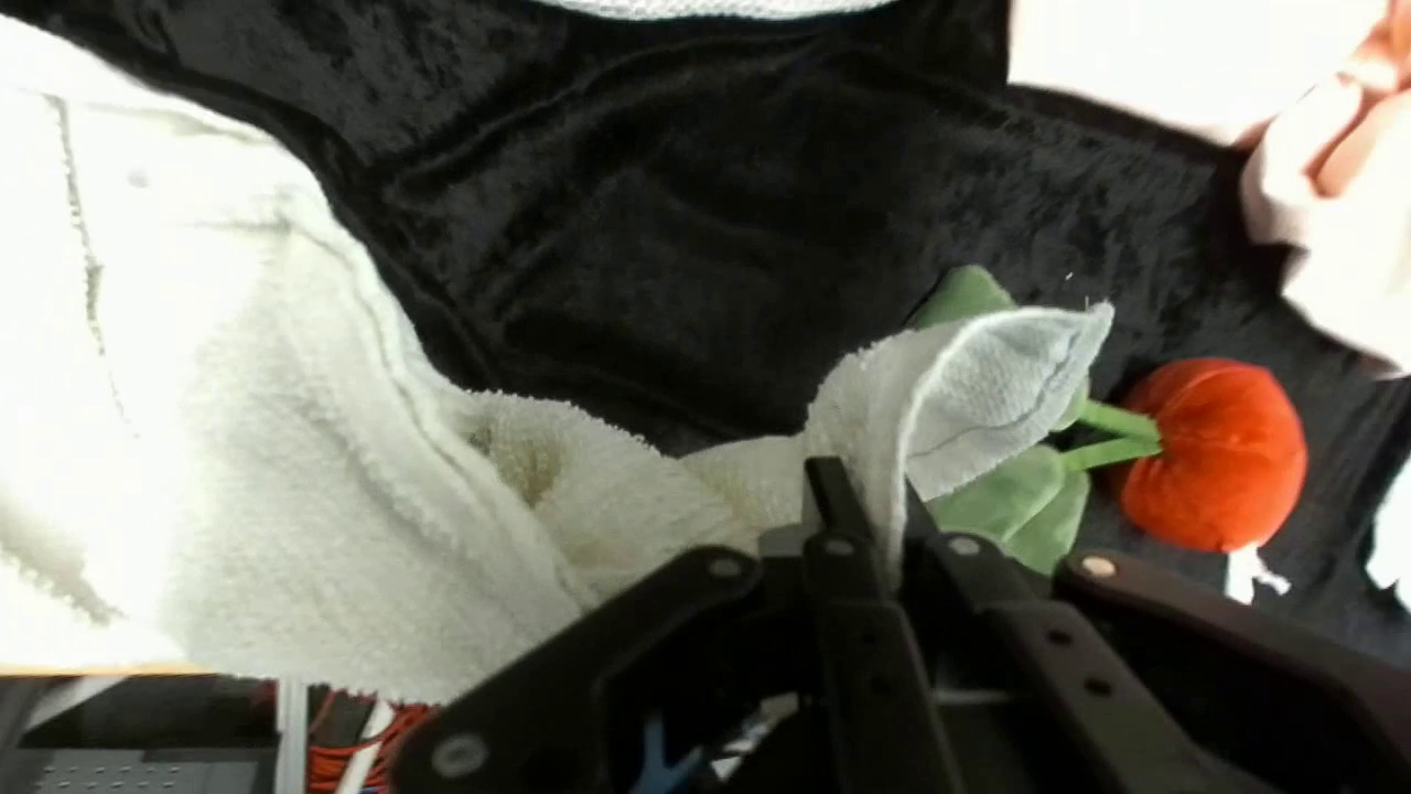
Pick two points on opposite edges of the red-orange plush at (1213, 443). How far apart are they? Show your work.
Real size ≈ 8.4 cm
Endpoints: (1201, 550), (1223, 359)
Apparent size = √((1223 - 1201)² + (550 - 359)²) = 192 px
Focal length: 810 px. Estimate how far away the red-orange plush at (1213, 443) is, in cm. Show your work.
Distance from the camera = focal length × real size / apparent size = 810 × 8.4 / 192 = 35.4 cm
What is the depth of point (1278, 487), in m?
0.329
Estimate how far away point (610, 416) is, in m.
0.303
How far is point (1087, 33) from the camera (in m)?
0.317
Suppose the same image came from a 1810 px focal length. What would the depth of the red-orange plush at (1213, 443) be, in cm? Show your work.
Distance from the camera = focal length × real size / apparent size = 1810 × 8.4 / 192 = 79.2 cm
